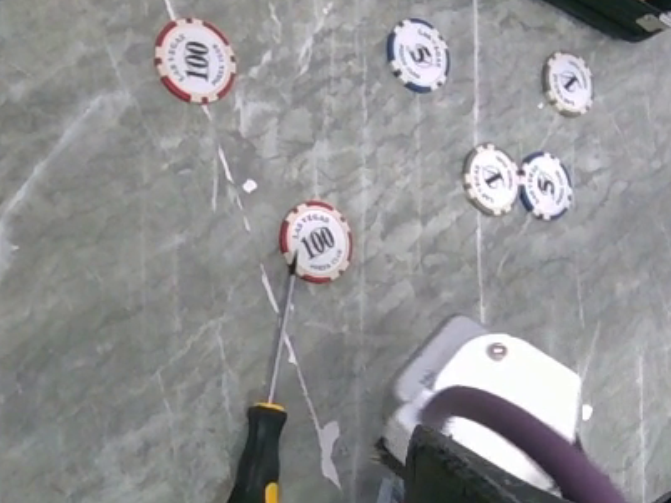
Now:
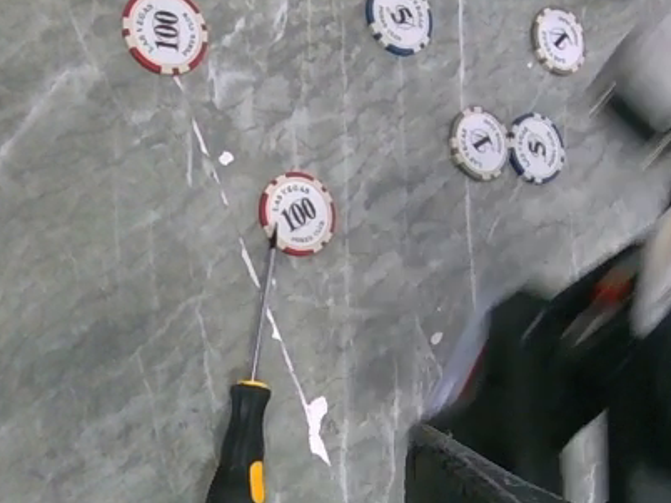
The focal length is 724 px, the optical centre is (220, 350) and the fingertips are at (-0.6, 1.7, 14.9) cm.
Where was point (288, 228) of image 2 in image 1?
[307, 255]
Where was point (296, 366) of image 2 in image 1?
[310, 391]
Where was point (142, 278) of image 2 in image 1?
[165, 299]
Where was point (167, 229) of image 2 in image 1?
[191, 253]
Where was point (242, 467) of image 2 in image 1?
[258, 487]
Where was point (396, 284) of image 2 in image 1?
[408, 314]
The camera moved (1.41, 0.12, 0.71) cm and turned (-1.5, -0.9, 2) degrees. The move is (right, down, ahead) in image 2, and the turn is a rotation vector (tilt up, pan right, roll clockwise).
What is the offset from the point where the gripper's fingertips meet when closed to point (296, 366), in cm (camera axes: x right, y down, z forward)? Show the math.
Match in image 1: (310, 391)
Lens distortion: small
With the camera's turn undone = (310, 391) rotated by (1.5, 0.9, -2) degrees = (323, 369)
Parallax in x = 323 − 296 = 27 px
Pixels from centre = 323 − 220 = 103 px
Depth = (focal length × move right − pixels from centre × move ahead) ÷ parallax = (724 × 1.41 − 103 × 0.71) ÷ 27 = (1020.84 − 73.13) ÷ 27 = 947.71 ÷ 27 = 35.1 cm
Right of the camera = (x − centre x) × depth ÷ focal length = (296 − 220) × 35.1 ÷ 724 = 3.7 cm
Down from the camera = (y − centre y) × depth ÷ focal length = (366 − 350) × 35.1 ÷ 724 = 0.8 cm
From the fingertips = (right, down, depth) − fingertips = (3.7, 0.8, 35.1) − (-0.6, 1.7, 14.9) = (4.3, -0.9, 20.2) cm
Is that point where the fingertips would close? no
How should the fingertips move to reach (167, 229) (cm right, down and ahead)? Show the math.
Match in image 1: (191, 253)
Lens distortion: small
With the camera's turn undone = (191, 253) rotated by (1.5, 0.9, -2) degrees = (199, 235)
Parallax in x = 199 − 167 = 32 px
Pixels from centre = 199 − 220 = -21 px
Depth = (focal length × move right − pixels from centre × move ahead) ÷ parallax = (724 × 1.41 − (-21) × 0.71) ÷ 32 = (1020.84 − (-14.91)) ÷ 32 = 1035.75 ÷ 32 = 32.4 cm
Right of the camera = (x − centre x) × depth ÷ focal length = (167 − 220) × 32.4 ÷ 724 = -2.4 cm
Down from the camera = (y − centre y) × depth ÷ focal length = (229 − 350) × 32.4 ÷ 724 = -5.4 cm
From the fingertips = (right, down, depth) − fingertips = (-2.4, -5.4, 32.4) − (-0.6, 1.7, 14.9) = (-1.8, -7.1, 17.5) cm
Is that point where the fingertips would close? no
